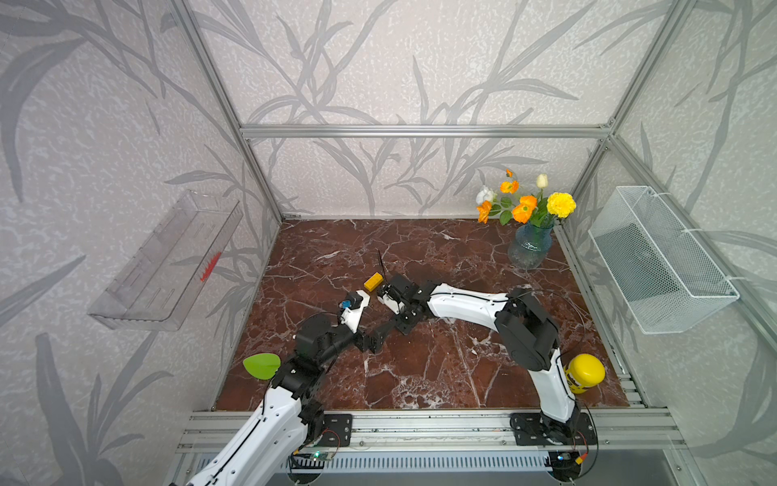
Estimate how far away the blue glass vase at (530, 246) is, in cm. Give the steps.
True span ≈ 12.8 cm
Edges: (510, 244), (549, 249)
Span in pixels = √((549 - 510)² + (249 - 244)²) = 39 px
Focal length ≈ 300 px
Depth = focal length · true span / span in pixels = 300 · 12.8 / 39 = 98.5 cm
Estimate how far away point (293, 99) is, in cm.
89.9
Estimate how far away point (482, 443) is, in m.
0.738
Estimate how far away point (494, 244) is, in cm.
114.8
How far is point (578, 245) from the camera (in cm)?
118.7
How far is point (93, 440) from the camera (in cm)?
54.1
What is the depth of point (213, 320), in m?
0.867
